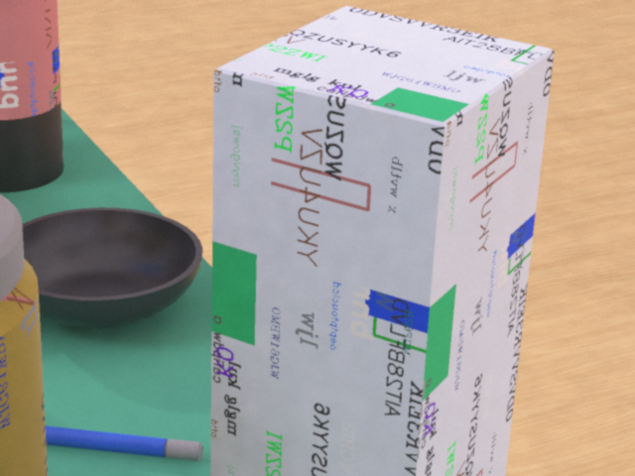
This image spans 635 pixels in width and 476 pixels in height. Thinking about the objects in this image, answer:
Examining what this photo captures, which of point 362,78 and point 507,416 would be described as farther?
point 507,416

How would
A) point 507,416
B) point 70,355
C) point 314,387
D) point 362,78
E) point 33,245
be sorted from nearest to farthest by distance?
point 362,78
point 314,387
point 507,416
point 70,355
point 33,245

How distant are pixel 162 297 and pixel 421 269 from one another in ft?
0.89

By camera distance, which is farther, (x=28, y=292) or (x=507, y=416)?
(x=507, y=416)

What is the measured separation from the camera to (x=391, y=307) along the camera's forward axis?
36.3 cm

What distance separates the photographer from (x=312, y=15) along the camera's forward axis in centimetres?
362.9

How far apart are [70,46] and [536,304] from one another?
4.873ft

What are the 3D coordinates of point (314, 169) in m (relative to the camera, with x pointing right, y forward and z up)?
(-0.001, 0.360, 0.017)

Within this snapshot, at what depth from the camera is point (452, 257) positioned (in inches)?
14.26

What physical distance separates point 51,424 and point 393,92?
26.1 cm

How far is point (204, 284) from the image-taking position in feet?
2.19

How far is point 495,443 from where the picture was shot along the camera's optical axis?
1.417ft

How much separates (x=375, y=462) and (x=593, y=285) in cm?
204.4

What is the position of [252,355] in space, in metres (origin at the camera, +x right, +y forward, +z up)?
(-0.018, 0.393, -0.032)

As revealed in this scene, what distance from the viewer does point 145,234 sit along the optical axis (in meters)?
0.67

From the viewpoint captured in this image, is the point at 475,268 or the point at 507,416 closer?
the point at 475,268

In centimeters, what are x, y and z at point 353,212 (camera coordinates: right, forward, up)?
(0.9, 35.8, 0.6)

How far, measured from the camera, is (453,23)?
3.62 metres

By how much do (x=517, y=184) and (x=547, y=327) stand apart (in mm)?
1888

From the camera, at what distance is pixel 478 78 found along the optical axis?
36.4 centimetres

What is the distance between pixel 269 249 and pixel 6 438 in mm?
84

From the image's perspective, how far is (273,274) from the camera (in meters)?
0.38

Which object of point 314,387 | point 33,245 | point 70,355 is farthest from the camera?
point 33,245
